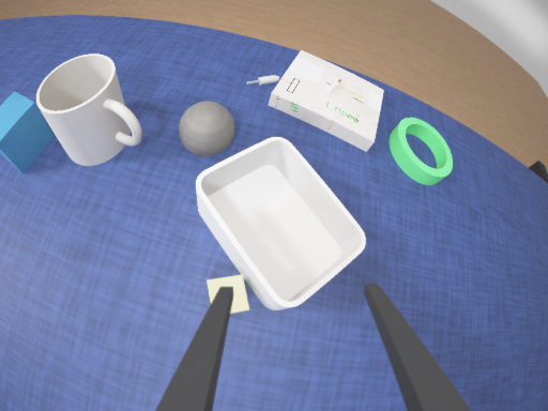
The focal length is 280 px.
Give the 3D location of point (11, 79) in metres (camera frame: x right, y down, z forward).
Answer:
(-0.428, -0.205, 0.276)

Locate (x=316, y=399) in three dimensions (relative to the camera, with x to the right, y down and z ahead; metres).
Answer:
(0.039, 0.177, 0.210)

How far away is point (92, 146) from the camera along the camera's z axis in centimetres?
23.1

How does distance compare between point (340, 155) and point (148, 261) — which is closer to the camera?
point (148, 261)

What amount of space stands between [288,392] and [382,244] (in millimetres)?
182

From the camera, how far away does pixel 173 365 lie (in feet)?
0.655

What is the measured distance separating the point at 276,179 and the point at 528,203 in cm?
53.2

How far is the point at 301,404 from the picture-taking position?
206 mm

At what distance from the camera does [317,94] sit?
33.3 centimetres

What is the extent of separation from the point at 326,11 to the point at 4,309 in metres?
2.373

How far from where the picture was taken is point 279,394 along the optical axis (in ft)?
0.678

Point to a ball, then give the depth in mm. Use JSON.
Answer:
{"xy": [207, 128], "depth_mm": 243}

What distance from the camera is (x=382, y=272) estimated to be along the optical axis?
27.6 centimetres

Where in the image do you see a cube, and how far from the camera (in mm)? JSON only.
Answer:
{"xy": [238, 290], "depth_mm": 212}

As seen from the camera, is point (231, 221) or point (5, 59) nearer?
point (231, 221)

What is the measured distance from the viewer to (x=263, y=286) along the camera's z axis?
20.0cm

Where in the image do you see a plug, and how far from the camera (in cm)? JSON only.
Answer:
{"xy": [333, 87], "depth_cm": 33.7}

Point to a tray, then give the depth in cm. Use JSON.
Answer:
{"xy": [277, 222], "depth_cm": 27.2}

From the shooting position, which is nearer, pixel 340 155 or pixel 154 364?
pixel 154 364

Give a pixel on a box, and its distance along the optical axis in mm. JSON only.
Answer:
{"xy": [333, 108], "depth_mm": 328}

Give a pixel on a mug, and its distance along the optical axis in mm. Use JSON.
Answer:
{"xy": [92, 119], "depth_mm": 206}

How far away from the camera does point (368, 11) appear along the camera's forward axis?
78.32 inches

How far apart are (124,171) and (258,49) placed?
0.904ft
